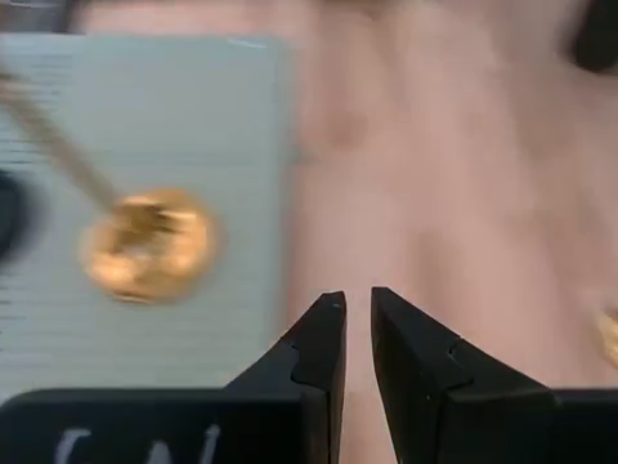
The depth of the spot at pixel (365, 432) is 12.7 inches.
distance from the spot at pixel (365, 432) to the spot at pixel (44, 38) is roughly 14.7 inches
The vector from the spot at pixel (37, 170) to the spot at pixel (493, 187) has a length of 15.1 inches.
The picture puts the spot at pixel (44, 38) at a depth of 11.8 inches.
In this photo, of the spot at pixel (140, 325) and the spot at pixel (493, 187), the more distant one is the spot at pixel (493, 187).
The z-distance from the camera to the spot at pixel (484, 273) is 14.8 inches.
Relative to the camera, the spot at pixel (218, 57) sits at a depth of 11.4 inches.
